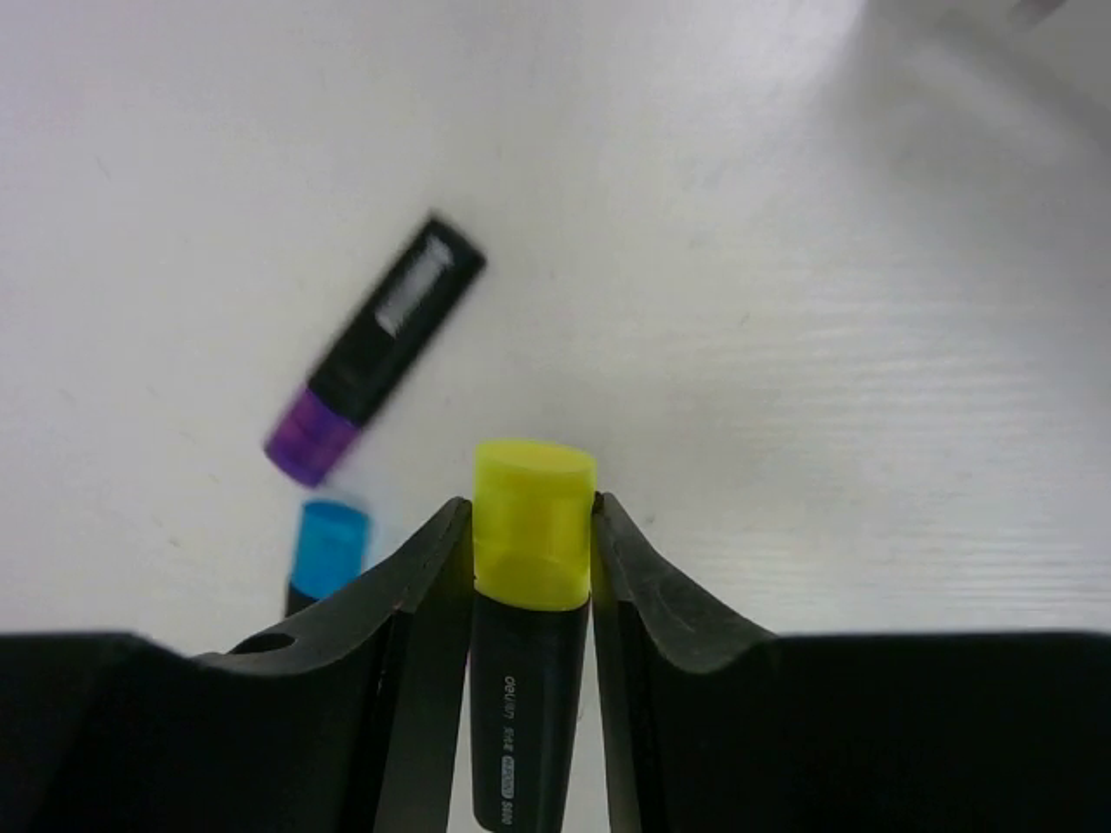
Suppose a cable pulls the yellow cap near [533, 486] and the purple cap near [309, 438] toward the lens at the same speed. Does the purple cap near [309, 438] arrive first?
No.
Suppose each object is pasted where the other one was. Is the purple cap near [309, 438] now to the right or left of the yellow cap near [533, 486]?
Right.
Reading the picture as a north-up map, is the purple-capped highlighter near [426, 282] further north than the purple cap near [309, 438]?
Yes.
Viewing this photo the right way up, on which side of the purple cap near [309, 438] does the yellow cap near [533, 486] appear: right or left?
Right.
A time-of-flight sensor at the camera times light round trips. Which gives the shorter round trip: the yellow cap near [533, 486] or the purple-capped highlighter near [426, 282]?
The yellow cap.
